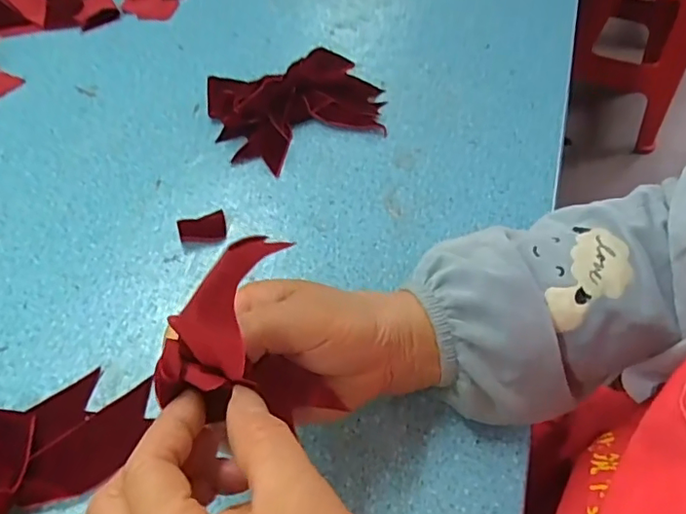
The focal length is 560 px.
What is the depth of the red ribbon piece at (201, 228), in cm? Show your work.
Edges: (179, 235), (226, 223)
Actual span ≈ 3.6 cm
Apparent span = √((226 - 179)² + (235 - 223)²) = 49 px
Distance from the camera = focal length × actual span / apparent span = 560 × 3.6 / 49 = 41.1 cm
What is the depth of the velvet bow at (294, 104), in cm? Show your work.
Edges: (218, 136), (383, 91)
Actual span ≈ 14.6 cm
Apparent span = √((383 - 218)² + (136 - 91)²) = 171 px
Distance from the camera = focal length × actual span / apparent span = 560 × 14.6 / 171 = 47.8 cm
